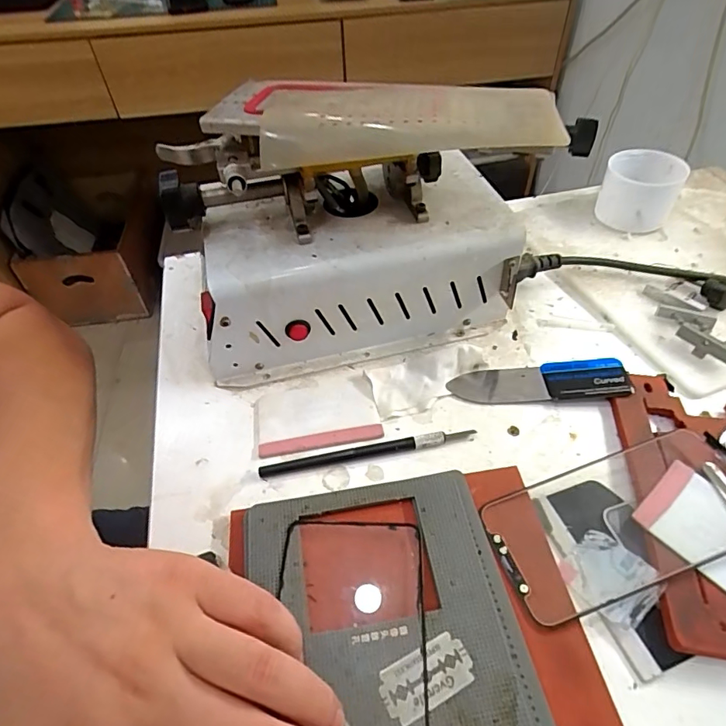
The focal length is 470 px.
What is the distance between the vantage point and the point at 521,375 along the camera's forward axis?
0.336 metres

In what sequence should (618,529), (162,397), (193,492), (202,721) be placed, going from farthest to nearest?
(162,397)
(193,492)
(618,529)
(202,721)

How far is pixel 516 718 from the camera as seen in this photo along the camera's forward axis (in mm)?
202

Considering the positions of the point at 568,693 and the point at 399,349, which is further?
the point at 399,349

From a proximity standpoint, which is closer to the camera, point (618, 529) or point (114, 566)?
point (114, 566)

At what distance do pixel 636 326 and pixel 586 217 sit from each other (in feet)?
0.492

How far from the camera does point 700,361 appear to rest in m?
0.330

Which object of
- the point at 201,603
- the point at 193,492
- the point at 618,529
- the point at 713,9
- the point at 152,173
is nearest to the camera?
the point at 201,603

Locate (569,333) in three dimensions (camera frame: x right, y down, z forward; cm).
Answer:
(15.8, -2.3, 36.2)

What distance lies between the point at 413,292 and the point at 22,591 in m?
0.261

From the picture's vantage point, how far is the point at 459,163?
369 millimetres

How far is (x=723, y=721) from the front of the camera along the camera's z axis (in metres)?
0.205

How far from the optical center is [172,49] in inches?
36.11

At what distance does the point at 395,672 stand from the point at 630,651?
0.368ft

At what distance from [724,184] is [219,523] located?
575 millimetres

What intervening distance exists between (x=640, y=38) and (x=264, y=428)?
0.678 m

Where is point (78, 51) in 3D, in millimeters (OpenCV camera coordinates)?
(-544, -596, 904)

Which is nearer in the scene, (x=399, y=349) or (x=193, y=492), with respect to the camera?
(x=193, y=492)

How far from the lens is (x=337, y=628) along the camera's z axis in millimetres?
227

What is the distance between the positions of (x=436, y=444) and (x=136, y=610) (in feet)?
0.603

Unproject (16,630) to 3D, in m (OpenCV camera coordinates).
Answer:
(-0.130, 0.100, 0.177)

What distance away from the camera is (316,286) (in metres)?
0.305

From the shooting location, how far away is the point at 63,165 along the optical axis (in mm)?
1474
